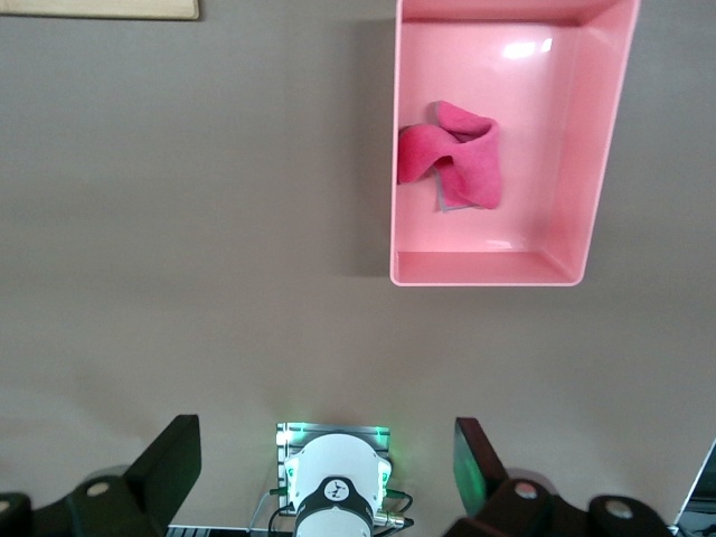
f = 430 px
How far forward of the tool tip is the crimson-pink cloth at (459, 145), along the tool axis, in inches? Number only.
13.4
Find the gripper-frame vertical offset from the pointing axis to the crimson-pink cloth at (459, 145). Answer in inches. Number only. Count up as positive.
6.3
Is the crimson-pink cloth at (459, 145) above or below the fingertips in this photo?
above
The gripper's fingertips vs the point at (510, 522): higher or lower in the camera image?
higher
